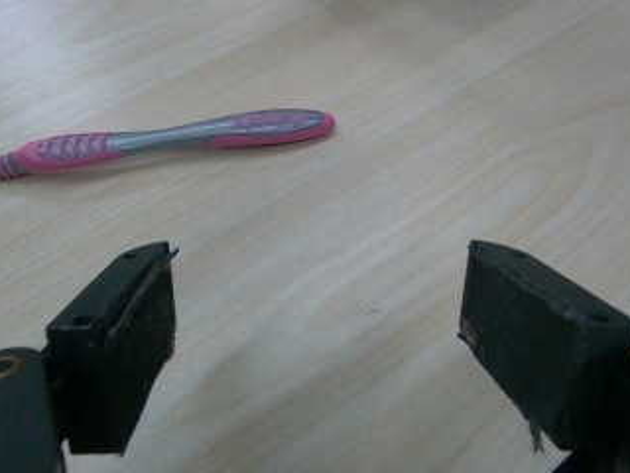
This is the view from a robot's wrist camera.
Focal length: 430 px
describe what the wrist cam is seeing The camera looks down at a light wood-grain surface with two dark gripper jaws open at the lower left and right. An object lies toward the upper left, running out of the left edge of the frame. The surface between the jaws is clear.
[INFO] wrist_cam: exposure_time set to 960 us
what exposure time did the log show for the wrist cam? The log shows the exposure time set to 960 us.
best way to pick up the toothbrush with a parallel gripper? Close gently across the handle's narrow width.
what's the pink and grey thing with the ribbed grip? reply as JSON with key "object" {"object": "toothbrush"}
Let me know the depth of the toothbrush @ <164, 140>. 15.7 cm.
